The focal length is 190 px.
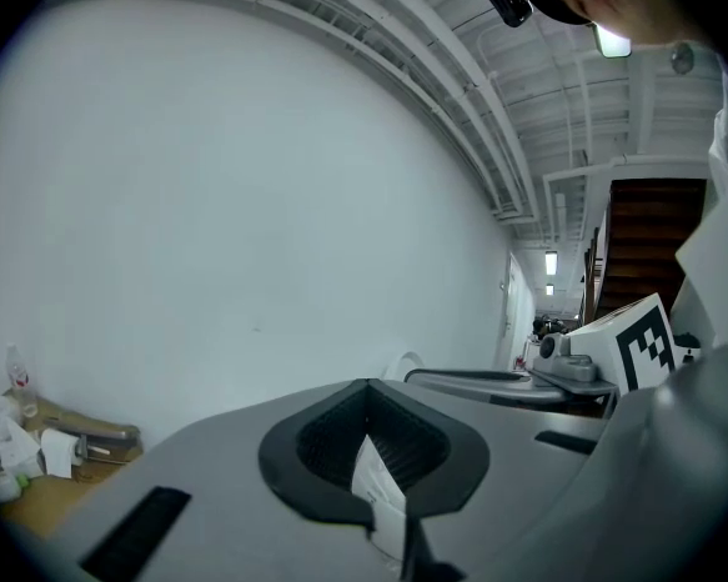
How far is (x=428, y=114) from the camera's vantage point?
1085 mm

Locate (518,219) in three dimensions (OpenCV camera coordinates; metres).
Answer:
(1.898, -0.871, 1.837)

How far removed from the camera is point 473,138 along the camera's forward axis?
122.1cm

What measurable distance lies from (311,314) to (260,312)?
0.178 meters

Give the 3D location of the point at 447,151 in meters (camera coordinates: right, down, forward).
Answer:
(0.695, -1.154, 1.269)

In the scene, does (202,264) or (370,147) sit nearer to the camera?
(202,264)

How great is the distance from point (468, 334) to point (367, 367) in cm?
115.1

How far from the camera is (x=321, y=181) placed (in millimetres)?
657

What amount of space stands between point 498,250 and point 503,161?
1.196m

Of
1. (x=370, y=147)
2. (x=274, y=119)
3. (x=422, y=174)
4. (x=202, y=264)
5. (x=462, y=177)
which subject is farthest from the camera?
(x=462, y=177)

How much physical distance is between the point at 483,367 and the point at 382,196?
2.180m

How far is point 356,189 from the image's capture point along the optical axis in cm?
75.4

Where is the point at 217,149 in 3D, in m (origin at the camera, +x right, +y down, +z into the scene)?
(-0.469, -0.450, 0.423)

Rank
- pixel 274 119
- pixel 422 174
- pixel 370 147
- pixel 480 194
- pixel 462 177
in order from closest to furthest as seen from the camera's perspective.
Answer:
pixel 274 119 < pixel 370 147 < pixel 422 174 < pixel 462 177 < pixel 480 194

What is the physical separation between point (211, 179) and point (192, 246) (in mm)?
216

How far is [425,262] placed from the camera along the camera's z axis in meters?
1.068

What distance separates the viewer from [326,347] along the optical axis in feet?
2.319

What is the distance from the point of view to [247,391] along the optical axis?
0.530 m

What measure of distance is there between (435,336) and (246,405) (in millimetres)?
1081

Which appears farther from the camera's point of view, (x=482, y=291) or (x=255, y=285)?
(x=482, y=291)

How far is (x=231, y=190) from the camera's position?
473 mm

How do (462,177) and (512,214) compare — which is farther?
(512,214)

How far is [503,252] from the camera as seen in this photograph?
2.235 m
